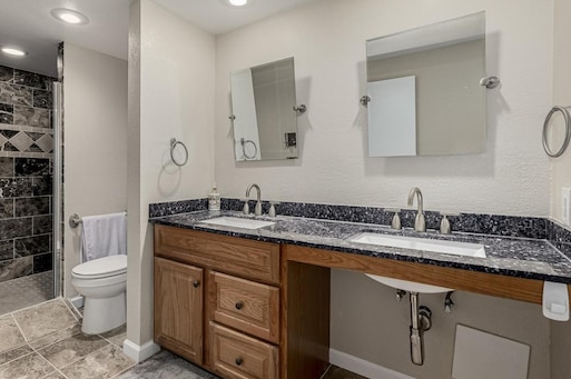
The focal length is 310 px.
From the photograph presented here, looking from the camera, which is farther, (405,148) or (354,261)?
(405,148)

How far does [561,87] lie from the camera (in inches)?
52.0

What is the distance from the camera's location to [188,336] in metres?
1.84

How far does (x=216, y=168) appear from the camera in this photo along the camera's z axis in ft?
8.11

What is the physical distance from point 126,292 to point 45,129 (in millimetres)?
2345

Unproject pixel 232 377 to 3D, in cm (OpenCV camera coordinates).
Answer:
(-30, 101, 169)

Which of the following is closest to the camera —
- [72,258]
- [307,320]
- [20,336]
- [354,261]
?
[354,261]

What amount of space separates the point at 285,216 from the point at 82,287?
60.6 inches

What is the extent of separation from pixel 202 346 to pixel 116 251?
1529 mm

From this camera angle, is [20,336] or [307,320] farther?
[20,336]

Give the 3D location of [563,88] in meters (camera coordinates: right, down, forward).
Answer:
(1.11, -0.41, 1.30)

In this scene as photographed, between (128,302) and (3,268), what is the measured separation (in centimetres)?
211

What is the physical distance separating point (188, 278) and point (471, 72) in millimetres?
1879

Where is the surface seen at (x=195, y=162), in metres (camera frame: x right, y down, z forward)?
(-0.71, -0.21, 2.31)

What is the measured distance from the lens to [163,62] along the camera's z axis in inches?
78.6

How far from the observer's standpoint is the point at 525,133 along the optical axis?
1490 mm

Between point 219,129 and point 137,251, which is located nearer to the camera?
point 137,251

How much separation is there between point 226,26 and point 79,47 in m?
1.43

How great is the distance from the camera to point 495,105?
1.54 metres

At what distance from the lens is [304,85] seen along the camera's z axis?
6.68 ft

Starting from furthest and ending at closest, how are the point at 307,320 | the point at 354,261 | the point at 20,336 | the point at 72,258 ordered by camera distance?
the point at 72,258 > the point at 20,336 > the point at 307,320 > the point at 354,261

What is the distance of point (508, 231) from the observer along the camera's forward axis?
153 centimetres

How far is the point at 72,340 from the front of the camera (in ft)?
6.86
